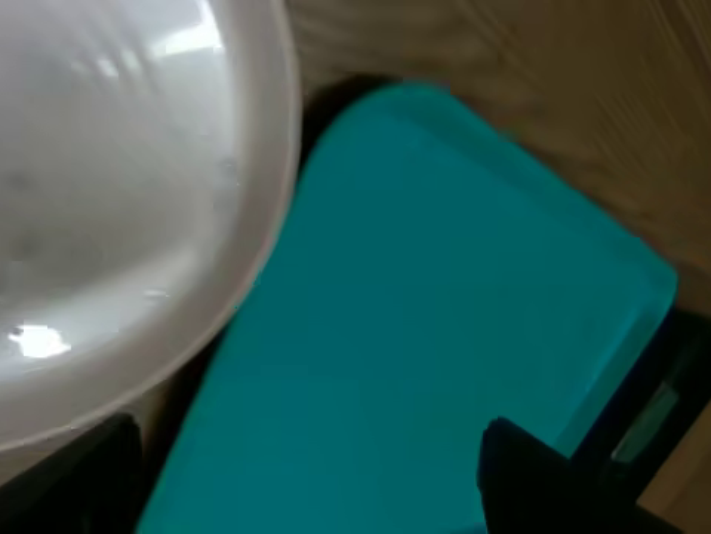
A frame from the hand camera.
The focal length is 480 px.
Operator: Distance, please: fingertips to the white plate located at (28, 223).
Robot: 11.7 centimeters
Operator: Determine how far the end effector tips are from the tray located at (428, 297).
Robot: 18.6 centimeters
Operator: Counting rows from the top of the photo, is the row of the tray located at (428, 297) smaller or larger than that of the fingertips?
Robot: smaller
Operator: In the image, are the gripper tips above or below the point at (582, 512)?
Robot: above
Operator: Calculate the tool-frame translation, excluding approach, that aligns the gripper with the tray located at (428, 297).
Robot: right by 6.6 centimeters, down by 6.0 centimeters
